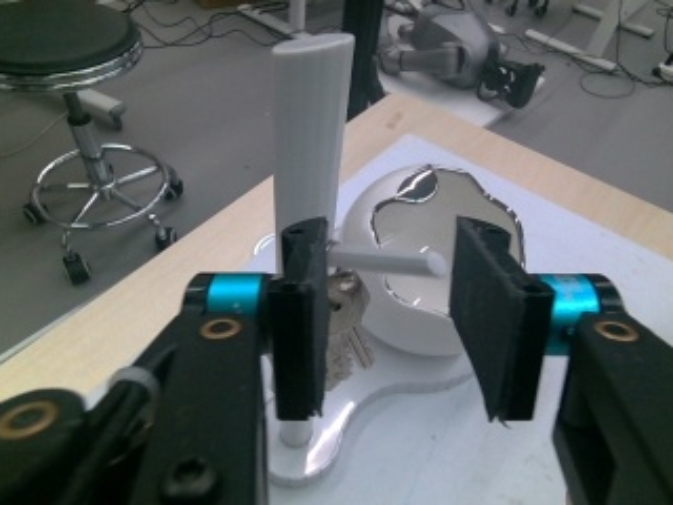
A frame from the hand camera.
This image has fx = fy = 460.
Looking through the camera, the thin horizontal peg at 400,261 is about 11 cm away.
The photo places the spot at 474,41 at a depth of 176 cm.
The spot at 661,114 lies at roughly 200 cm from the camera.
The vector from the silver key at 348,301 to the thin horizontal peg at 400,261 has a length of 5 cm.
